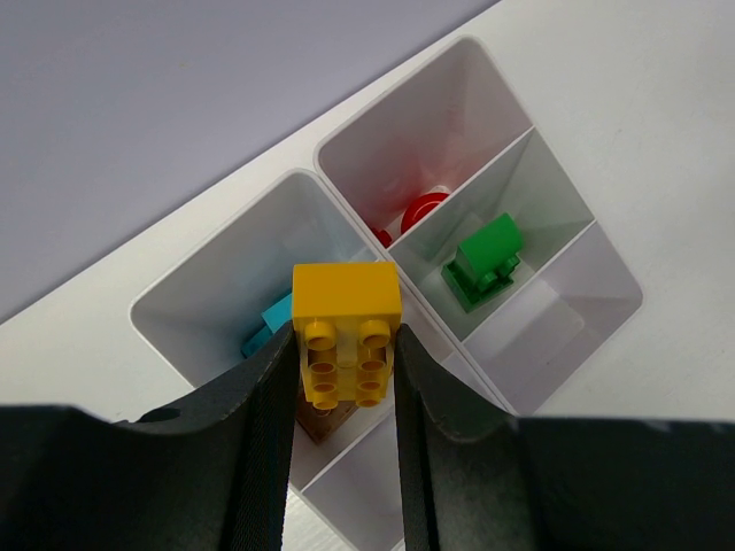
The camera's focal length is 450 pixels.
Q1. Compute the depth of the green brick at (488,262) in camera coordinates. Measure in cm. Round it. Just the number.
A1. 24

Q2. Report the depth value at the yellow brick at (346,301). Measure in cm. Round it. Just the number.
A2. 13

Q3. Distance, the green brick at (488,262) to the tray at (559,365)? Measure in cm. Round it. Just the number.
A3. 10

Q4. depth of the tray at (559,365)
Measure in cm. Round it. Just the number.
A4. 28

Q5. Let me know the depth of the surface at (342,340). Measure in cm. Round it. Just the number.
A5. 14

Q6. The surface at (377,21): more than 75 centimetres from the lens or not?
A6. no

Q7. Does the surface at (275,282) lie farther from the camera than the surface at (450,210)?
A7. yes

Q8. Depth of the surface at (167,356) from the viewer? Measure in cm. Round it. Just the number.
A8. 18

